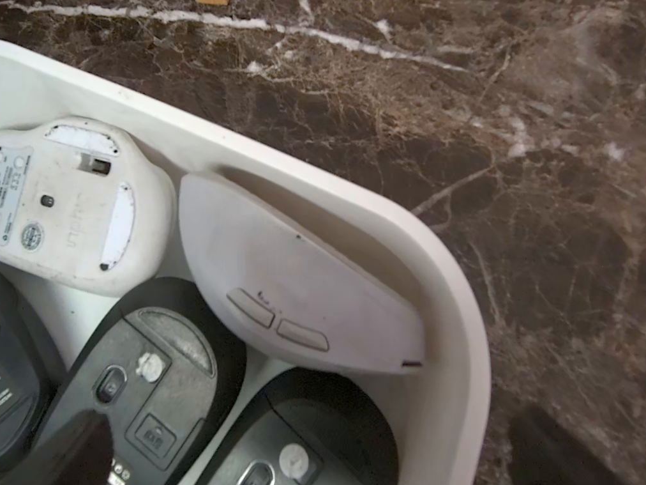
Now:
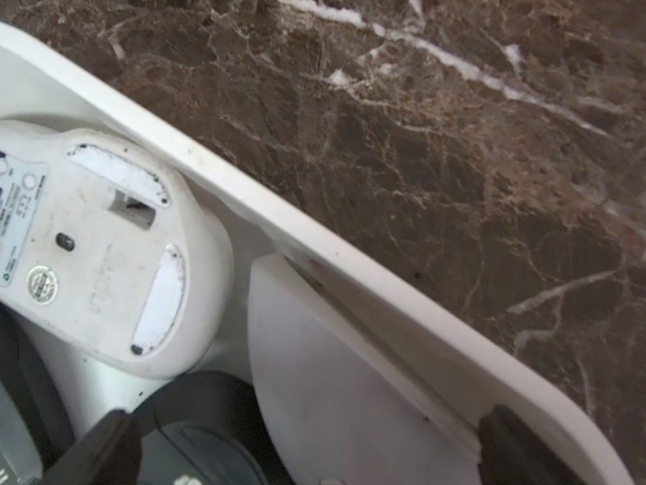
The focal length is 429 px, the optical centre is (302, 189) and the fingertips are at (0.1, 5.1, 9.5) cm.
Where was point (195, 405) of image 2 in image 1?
[151, 298]
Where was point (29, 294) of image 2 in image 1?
[22, 246]
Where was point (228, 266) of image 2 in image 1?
[169, 196]
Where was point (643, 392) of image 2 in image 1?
[528, 258]
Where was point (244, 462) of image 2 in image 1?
[190, 329]
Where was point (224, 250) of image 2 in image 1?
[165, 185]
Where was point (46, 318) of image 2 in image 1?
[36, 261]
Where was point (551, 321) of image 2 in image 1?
[444, 216]
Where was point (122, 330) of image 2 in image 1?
[92, 254]
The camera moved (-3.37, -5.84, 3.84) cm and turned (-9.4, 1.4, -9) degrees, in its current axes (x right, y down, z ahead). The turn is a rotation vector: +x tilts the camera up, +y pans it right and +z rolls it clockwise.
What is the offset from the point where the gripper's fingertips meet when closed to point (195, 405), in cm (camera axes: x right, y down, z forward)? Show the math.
Match in image 1: (151, 298)
Lens distortion: small
Without the rotation = (151, 298) rotated by (9.4, -1.4, 9) degrees = (133, 201)
Parallax in y = 201 − 405 = -204 px
Pixels from centre = 201 − 189 = 12 px
Depth = (focal length × move down − pixels from centre × move ahead) ÷ parallax = (429 × (-5.84) − 12 × 3.84) ÷ (-204) = (-2505.36 − 46.08) ÷ (-204) = -2551.44 ÷ (-204) = 12.5 cm
Right of the camera ≈ -3.1 cm
Down from the camera ≈ 5.9 cm
Offset = (right, down, depth) − fingertips = (-3.1, 5.9, 12.5) − (0.1, 5.1, 9.5) = (-3.2, 0.8, 3.0) cm
If I closed now, would that point be between the fingertips? no
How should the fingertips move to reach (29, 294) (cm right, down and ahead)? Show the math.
Match in image 1: (22, 246)
Lens distortion: small
Without the rotation = (22, 246) rotated by (9.4, -1.4, 9) degrees = (7, 130)
Parallax in y = 130 − 294 = -164 px
Pixels from centre = 130 − 189 = -59 px
Depth = (focal length × move down − pixels from centre × move ahead) ÷ parallax = (429 × (-5.84) − (-59) × 3.84) ÷ (-164) = (-2505.36 − (-226.56)) ÷ (-164) = -2278.8 ÷ (-164) = 13.9 cm
Right of the camera ≈ -8.9 cm
Down from the camera ≈ 3.2 cm
Offset = (right, down, depth) − fingertips = (-8.9, 3.2, 13.9) − (0.1, 5.1, 9.5) = (-9.0, -1.9, 4.4) cm
If I closed now, would that point be between the fingertips? no
